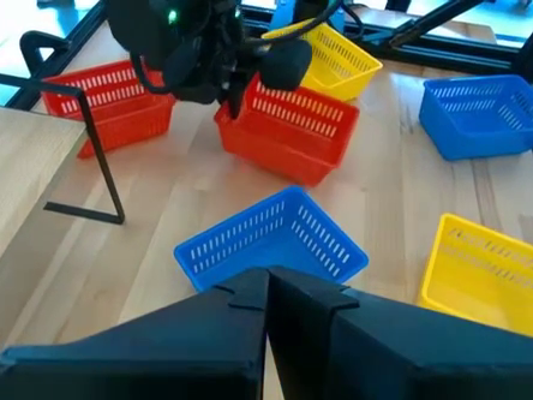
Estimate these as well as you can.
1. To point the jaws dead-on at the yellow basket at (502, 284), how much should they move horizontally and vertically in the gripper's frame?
right 29.1 cm, down 15.6 cm
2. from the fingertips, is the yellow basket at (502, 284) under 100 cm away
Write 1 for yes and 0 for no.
1
